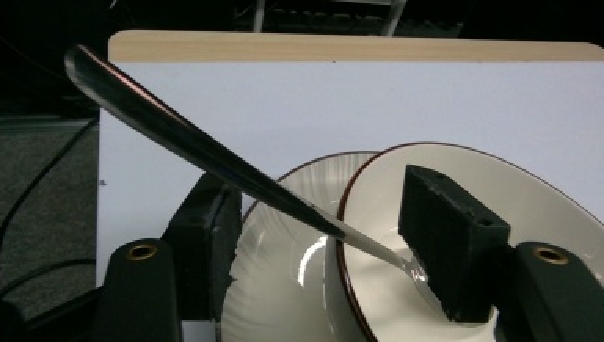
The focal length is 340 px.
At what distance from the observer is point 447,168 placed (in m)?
0.15

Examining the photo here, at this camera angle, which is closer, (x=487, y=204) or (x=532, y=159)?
(x=487, y=204)

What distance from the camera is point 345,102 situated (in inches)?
11.56

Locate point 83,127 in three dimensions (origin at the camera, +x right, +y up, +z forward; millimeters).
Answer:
(-684, 135, 1040)

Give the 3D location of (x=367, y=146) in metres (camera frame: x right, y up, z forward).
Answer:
(0.050, 0.019, 0.262)

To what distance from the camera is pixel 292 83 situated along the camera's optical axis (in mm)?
293

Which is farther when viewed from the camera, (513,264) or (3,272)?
(3,272)

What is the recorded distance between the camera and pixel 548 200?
0.15 meters

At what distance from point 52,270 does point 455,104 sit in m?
0.90

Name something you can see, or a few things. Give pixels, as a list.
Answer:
- spoon (218, 163)

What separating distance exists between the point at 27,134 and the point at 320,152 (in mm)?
1149

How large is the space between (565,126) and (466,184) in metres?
0.28

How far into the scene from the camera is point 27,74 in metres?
1.00

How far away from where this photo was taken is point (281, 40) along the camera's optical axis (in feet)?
1.26

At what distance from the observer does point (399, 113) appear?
29.9 centimetres

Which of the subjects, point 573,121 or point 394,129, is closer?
point 394,129

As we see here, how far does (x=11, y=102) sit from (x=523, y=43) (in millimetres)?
1336

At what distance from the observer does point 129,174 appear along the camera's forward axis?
0.645 feet
